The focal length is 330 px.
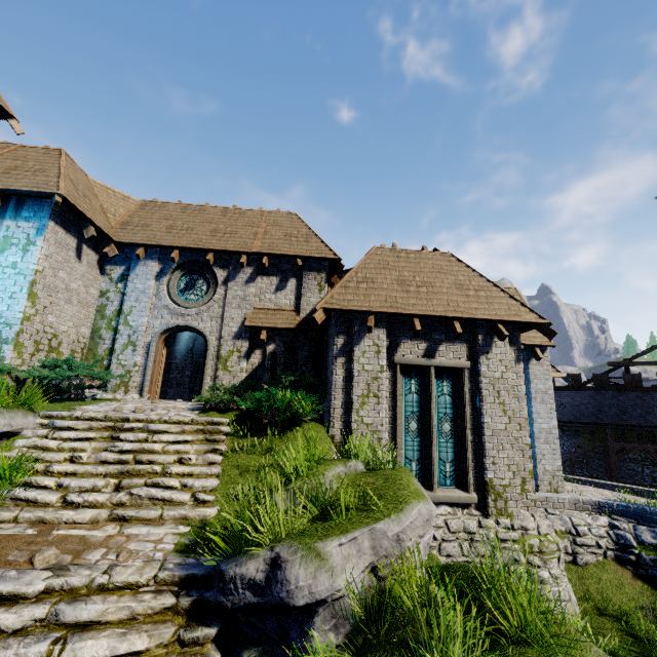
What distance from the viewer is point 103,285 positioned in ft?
42.2

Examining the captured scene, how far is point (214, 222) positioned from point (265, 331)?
5910 millimetres

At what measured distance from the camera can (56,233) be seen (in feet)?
34.6

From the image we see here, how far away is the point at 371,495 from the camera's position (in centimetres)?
496

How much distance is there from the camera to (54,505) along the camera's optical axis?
19.6ft

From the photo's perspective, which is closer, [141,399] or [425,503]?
[425,503]

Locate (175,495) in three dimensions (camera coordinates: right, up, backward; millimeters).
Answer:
(-2993, -3253, -6406)

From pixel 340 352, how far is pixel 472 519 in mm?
5803

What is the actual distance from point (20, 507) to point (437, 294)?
11.1 meters

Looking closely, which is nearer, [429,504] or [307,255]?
[429,504]

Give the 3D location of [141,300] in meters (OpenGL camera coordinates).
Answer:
(-7.21, 1.09, -12.64)

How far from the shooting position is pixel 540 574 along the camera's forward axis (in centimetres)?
843

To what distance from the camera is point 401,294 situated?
1045cm

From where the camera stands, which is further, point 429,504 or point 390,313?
point 390,313

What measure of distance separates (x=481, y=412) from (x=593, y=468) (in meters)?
23.5

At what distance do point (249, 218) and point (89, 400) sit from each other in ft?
31.6

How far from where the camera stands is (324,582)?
368cm

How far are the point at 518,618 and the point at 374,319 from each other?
702 centimetres

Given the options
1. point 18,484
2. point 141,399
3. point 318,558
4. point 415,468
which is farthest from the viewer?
point 141,399

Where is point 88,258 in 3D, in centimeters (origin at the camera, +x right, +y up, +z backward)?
(-884, 259, -1211)

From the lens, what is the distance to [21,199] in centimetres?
1027

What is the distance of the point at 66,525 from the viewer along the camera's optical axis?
5.65 metres

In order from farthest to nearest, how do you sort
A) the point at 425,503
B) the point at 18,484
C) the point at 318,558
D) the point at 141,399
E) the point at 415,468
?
the point at 141,399
the point at 415,468
the point at 18,484
the point at 425,503
the point at 318,558
